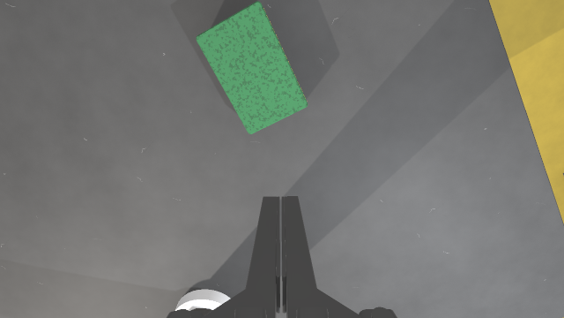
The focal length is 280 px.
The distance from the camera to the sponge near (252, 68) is 10 in.
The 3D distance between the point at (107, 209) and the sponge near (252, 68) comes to 10 in.
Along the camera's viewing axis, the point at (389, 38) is 11 in out.
